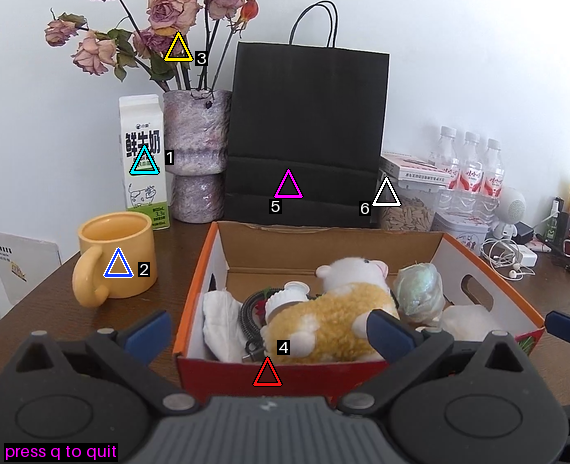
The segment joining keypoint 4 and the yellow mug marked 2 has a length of 22.4 cm.
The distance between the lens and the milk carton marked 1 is 45.8 cm.
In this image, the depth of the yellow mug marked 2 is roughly 30.3 cm.
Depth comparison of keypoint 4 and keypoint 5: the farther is keypoint 5.
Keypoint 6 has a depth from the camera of 50.6 cm.
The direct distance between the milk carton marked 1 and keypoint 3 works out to 19.2 cm.
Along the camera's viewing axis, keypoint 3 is 38.1 cm out.
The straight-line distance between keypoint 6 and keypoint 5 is 16.9 cm.
